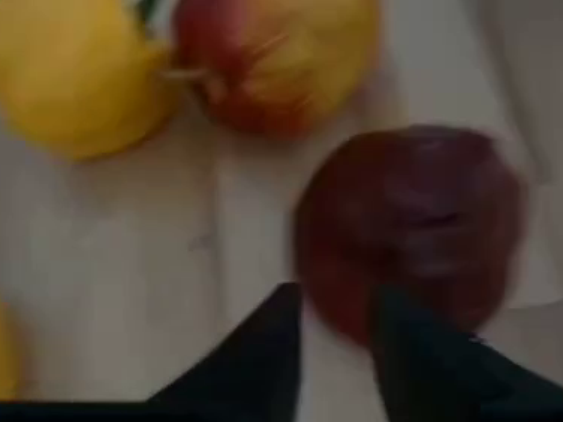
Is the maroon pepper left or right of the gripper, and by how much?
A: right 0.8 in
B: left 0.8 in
A: right 0.8 in
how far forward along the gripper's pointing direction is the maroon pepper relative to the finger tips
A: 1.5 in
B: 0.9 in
B: 0.9 in
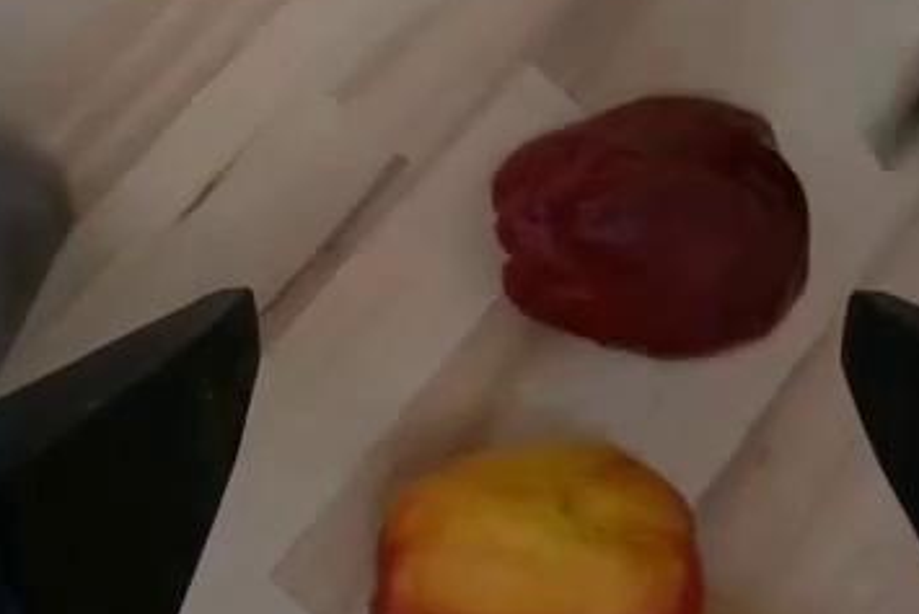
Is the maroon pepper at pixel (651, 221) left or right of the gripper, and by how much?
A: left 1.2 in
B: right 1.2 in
B: right 1.2 in
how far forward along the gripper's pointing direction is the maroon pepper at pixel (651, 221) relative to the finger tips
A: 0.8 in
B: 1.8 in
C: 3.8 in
C: 3.8 in
